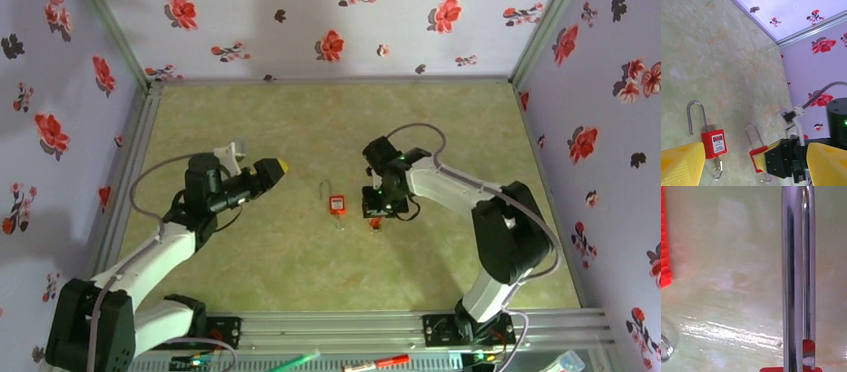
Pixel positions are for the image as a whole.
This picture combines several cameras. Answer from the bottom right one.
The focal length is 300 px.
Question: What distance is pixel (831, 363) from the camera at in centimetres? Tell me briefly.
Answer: Along the camera's viewing axis, pixel (831, 363) is 12.5cm out.

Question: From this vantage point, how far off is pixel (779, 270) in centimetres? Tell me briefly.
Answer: The camera sees pixel (779, 270) at a depth of 12.2cm.

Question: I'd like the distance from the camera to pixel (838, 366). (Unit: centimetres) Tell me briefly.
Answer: The camera's distance to pixel (838, 366) comes out to 12.4cm.

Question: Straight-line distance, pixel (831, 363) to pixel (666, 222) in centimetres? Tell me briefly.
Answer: The real-world distance between pixel (831, 363) and pixel (666, 222) is approximately 9.2cm.

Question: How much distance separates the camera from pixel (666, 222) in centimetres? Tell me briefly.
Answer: The camera's distance to pixel (666, 222) comes out to 13.2cm.

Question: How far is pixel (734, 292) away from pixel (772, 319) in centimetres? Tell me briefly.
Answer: As the crow flies, pixel (734, 292) to pixel (772, 319) is 2.0cm.

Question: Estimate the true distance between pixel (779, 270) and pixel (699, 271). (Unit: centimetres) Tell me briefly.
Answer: From pixel (779, 270) to pixel (699, 271) it is 3.6cm.

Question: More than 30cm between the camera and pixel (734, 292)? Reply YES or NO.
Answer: NO

